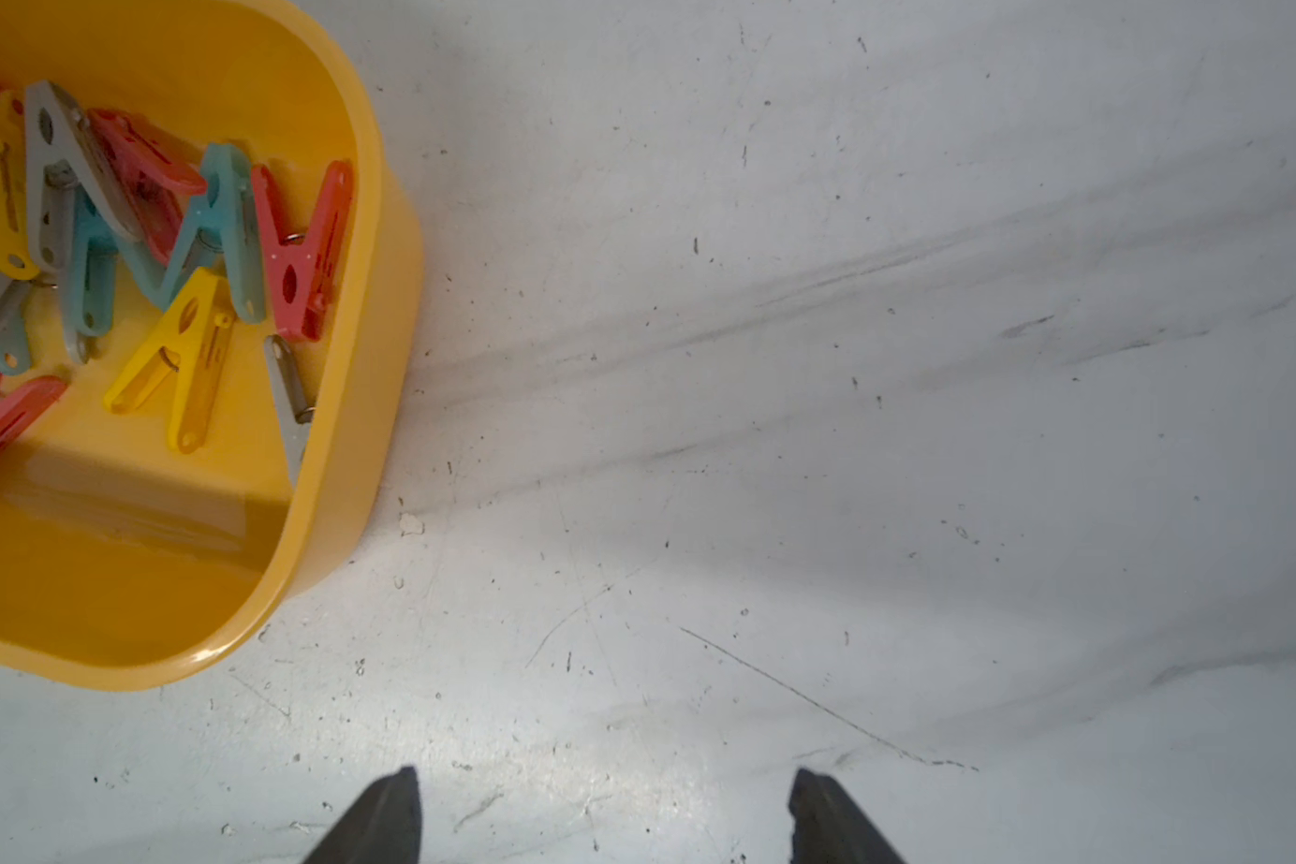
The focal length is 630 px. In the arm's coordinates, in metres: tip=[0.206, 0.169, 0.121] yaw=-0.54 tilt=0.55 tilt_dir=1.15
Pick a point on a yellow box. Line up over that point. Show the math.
Yellow box: at (106, 563)
Spot straight below the gripper: (636, 649)
Offset right in the image: about -0.173 m
Offset up in the image: about 0.024 m
Image right, in the arm's axes = (cos(yaw), sin(yaw)) = (cos(-0.54), sin(-0.54)) = (0.858, -0.514)
Image up, in the arm's axes = (-sin(yaw), cos(yaw)) = (0.514, 0.858)
Move = offset right * image right + offset up * image up = -0.173 * (0.858, -0.514) + 0.024 * (0.514, 0.858) = (-0.136, 0.110) m
New position = tip + move = (0.206, 0.169) + (-0.136, 0.110) = (0.070, 0.279) m
Length of the move = sqrt((-0.136)^2 + 0.110^2) = 0.175 m
Lined up to begin with (within 0.02 m)? 0.175 >= 0.02, so no
